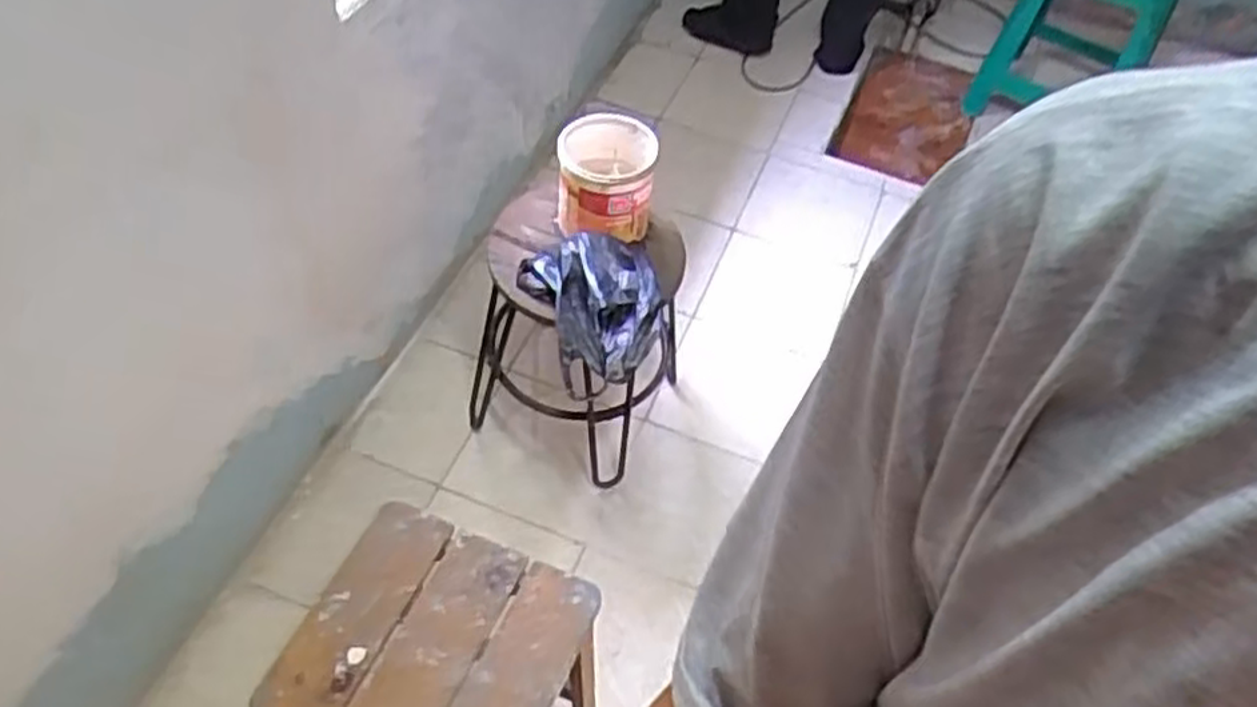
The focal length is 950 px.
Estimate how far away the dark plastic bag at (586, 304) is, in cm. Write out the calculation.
Endpoints: (559, 242), (625, 383)
True size ≈ 23.6 cm
Size in the image = √((625 - 559)² + (383 - 242)²) = 156 px
Depth = focal length × true size / size in the image = 950 × 23.6 / 156 = 143.7 cm
